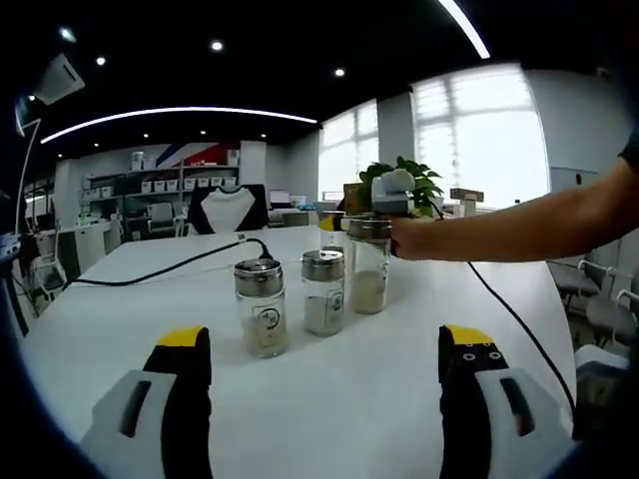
* **point 273,396 distance from lens (centimetres):** 12.4
* **point 192,159 camera distance (centimetres):** 405.1
* **sensor-to-point 312,403 distance (centimetres):** 12.0
* **3D distance between point 312,403 and point 483,297 (centimetres):** 31.6
* **point 358,281 or point 165,193 nearer camera:** point 358,281
* **proximity winner point 483,297 vs point 151,172:** point 483,297
